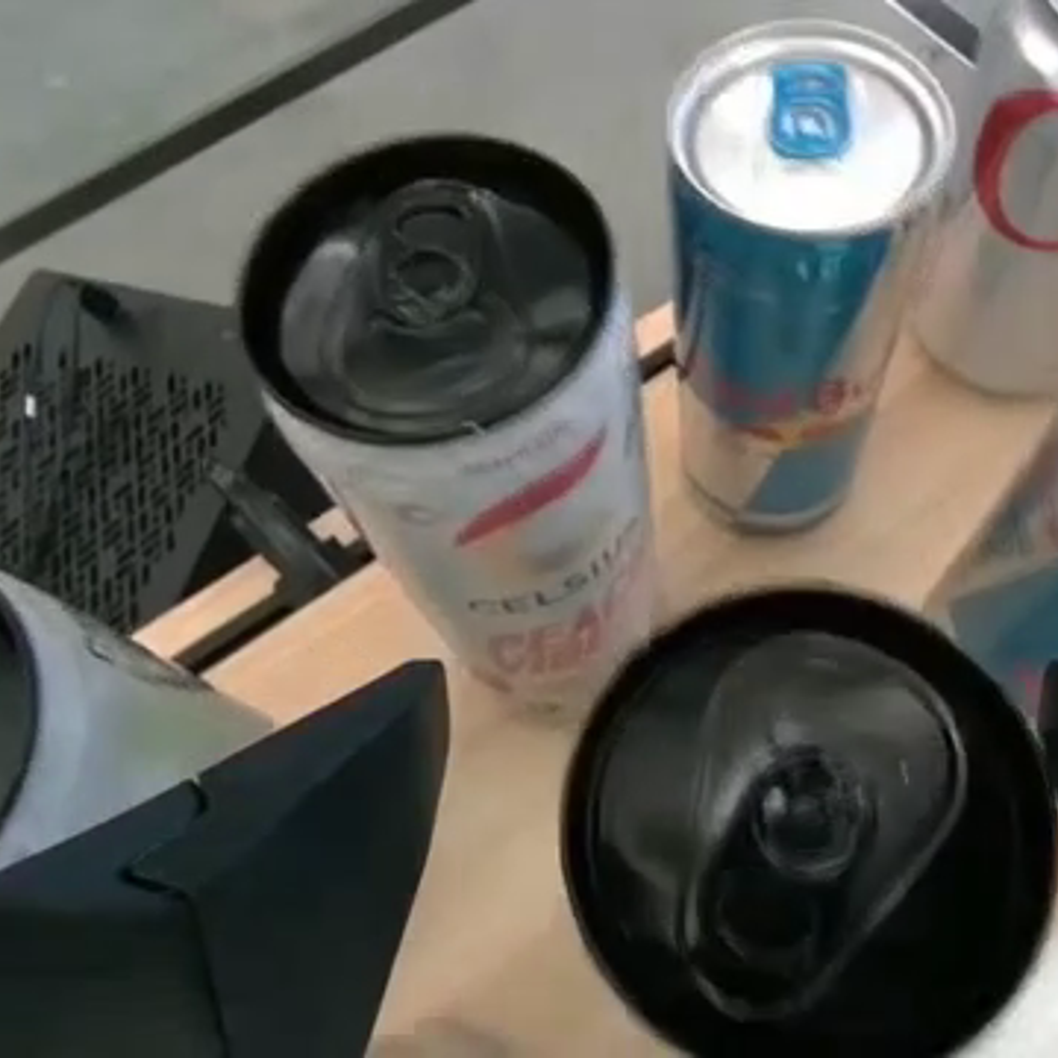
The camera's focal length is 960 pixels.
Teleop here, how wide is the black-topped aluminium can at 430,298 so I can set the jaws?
About 48 mm.
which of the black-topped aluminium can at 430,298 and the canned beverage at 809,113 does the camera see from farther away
Probably the canned beverage.
